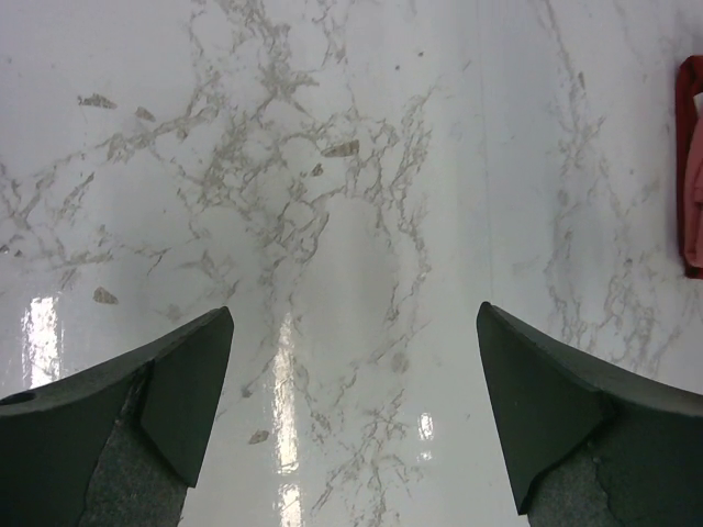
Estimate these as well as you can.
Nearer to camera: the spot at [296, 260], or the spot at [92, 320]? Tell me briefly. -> Looks like the spot at [92, 320].
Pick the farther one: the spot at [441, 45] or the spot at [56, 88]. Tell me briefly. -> The spot at [441, 45] is the farther one.
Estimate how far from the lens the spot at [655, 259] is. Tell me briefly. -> I'd say 395 mm.
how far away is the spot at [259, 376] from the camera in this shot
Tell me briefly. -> About 229 mm.
